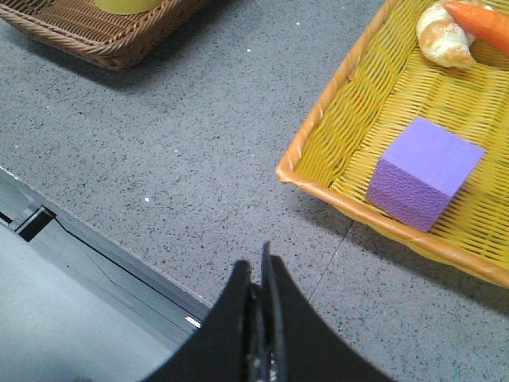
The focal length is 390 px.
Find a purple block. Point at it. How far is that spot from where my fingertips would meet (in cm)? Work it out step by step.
Where the fingertips would meet: pixel (262, 289), depth ≈ 11.7 cm
Purple block: pixel (428, 162), depth ≈ 30.3 cm
Forward = object depth − fingertip depth = 30.3 − 11.7 = 18.6 cm
Right of the fingertips ≈ 13.3 cm
Down from the fingertips ≈ -4.7 cm
Straight-line distance = √(forward² + right² + down²) = √(18.6² + 13.3² + (-4.7)²) = 23.3 cm
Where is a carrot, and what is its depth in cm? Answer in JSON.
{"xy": [487, 24], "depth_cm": 40.6}
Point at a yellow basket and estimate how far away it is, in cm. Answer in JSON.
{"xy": [384, 85], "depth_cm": 42.7}
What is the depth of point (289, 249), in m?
0.34
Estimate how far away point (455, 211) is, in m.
0.35
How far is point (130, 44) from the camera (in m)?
0.42
